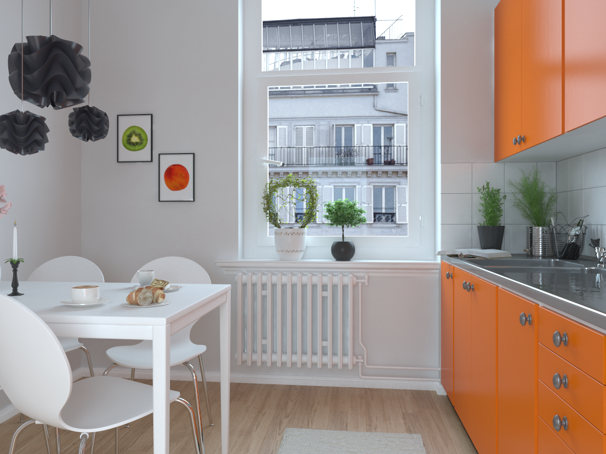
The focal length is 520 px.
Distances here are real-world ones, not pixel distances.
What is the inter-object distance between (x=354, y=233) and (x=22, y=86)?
2232 mm

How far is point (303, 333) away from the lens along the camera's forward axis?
3.40m

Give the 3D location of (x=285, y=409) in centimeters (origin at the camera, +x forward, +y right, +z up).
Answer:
(295, -1, -106)

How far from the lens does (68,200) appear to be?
3.44 meters

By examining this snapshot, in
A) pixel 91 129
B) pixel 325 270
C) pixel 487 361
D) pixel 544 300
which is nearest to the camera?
pixel 544 300

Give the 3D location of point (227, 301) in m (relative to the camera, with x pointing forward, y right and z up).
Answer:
(2.35, -0.27, -0.36)

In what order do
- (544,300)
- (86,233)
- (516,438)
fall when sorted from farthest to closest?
(86,233), (516,438), (544,300)

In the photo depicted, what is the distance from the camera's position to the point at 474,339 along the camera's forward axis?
7.52ft

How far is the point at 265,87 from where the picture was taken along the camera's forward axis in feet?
11.8

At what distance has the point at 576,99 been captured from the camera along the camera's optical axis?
199cm

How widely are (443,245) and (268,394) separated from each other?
4.61ft

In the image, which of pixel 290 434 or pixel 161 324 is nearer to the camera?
pixel 161 324

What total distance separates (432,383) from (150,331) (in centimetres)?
227

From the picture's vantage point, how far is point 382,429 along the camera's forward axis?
266cm

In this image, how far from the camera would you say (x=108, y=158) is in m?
3.57

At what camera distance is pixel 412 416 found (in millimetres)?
2839

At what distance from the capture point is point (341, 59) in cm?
357

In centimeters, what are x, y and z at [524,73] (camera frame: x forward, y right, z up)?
(259, 117, 73)

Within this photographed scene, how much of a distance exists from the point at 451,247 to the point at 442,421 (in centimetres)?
101

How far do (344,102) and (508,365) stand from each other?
2.20 m

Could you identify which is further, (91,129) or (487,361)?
(91,129)

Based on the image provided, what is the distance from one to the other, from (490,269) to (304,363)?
1.56 m

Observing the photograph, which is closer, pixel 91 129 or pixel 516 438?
pixel 516 438
